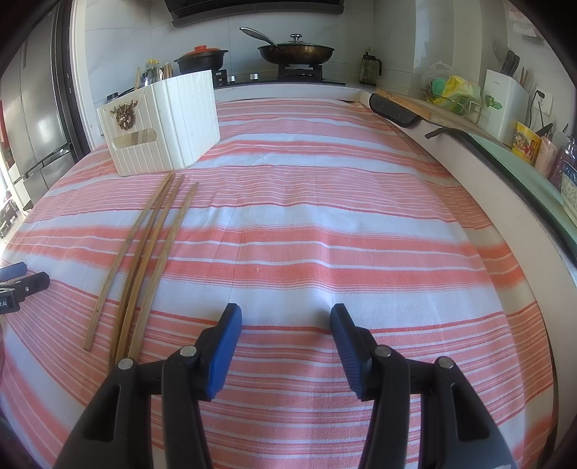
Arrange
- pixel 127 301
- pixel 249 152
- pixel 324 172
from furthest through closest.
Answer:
1. pixel 249 152
2. pixel 324 172
3. pixel 127 301

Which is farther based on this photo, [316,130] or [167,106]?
[316,130]

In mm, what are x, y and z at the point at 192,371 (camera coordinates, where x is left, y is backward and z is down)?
(33, -66, 43)

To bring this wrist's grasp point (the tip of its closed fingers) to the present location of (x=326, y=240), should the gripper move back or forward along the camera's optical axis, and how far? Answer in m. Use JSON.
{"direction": "forward", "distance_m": 0.033}

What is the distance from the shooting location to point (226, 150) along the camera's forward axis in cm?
28.5

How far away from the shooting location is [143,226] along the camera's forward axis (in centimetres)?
18.1

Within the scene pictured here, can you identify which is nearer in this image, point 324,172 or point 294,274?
point 294,274

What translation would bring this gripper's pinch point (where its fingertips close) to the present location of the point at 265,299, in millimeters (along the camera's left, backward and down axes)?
(12, -2, -6)

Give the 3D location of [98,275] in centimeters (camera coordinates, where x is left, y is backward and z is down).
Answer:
(16.2, -14.1, 2.3)

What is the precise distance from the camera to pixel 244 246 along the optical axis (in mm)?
161

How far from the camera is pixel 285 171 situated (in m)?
0.24

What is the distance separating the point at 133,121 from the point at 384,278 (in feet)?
1.06

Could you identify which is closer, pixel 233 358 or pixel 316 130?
pixel 233 358

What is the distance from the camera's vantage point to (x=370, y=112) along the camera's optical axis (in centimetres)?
50.2

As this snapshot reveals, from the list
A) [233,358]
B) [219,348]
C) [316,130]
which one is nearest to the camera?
[219,348]

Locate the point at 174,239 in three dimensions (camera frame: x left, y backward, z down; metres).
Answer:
(0.092, -0.169, -0.009)

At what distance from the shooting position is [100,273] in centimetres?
14.3

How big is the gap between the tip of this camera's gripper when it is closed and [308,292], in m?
0.02

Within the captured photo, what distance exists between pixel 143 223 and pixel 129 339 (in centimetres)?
11.9

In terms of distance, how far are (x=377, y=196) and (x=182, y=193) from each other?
0.20 metres

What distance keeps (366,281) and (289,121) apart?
35.6 cm

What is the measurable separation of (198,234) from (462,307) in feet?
0.70

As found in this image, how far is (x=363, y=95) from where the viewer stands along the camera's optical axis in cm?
53.9

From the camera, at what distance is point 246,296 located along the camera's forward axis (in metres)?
0.13

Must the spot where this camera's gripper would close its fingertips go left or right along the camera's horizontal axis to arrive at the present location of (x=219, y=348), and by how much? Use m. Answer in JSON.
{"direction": "left", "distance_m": 0.027}

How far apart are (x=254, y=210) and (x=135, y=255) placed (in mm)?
111

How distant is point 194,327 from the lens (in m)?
0.12
